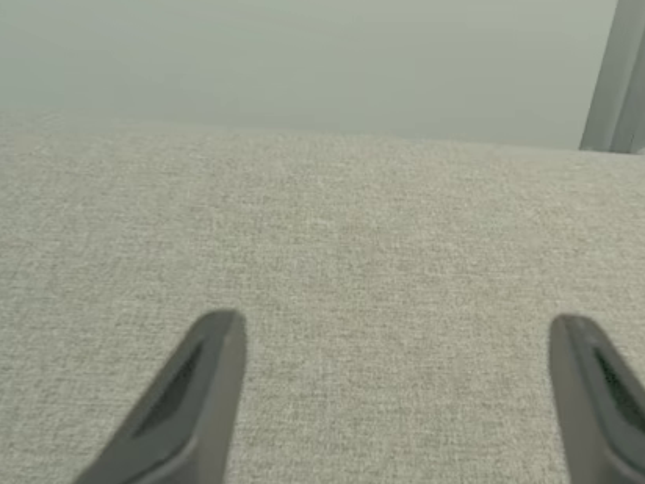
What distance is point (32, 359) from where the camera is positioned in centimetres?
24.6

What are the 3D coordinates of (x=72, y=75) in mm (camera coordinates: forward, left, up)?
(720, 226, 152)

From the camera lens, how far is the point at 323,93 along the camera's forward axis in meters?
0.720

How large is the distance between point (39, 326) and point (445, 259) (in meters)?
0.153

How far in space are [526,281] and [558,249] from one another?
0.107 ft

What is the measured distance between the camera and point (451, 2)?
2.197 feet

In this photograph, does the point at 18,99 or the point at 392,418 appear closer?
the point at 392,418

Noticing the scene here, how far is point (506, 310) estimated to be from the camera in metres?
0.277

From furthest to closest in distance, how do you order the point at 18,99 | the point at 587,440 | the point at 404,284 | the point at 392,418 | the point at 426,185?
the point at 18,99, the point at 426,185, the point at 404,284, the point at 392,418, the point at 587,440

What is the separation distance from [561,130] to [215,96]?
0.331 meters

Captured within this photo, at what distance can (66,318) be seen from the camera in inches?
10.37

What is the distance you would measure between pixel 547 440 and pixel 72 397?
14.5 cm

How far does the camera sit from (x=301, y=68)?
0.708 metres

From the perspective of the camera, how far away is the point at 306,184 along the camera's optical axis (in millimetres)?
360

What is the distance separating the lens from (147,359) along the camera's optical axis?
248mm

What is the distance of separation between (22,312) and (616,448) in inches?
9.05

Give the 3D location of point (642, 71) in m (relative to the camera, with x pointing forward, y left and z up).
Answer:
(0.700, -0.298, 0.159)

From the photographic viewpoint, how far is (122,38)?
70.1cm

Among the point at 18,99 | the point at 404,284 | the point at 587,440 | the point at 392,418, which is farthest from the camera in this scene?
the point at 18,99

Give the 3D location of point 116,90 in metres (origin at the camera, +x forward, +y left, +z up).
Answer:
(0.727, 0.188, 0.141)

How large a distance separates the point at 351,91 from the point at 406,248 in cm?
43.3

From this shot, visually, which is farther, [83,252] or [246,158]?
[246,158]
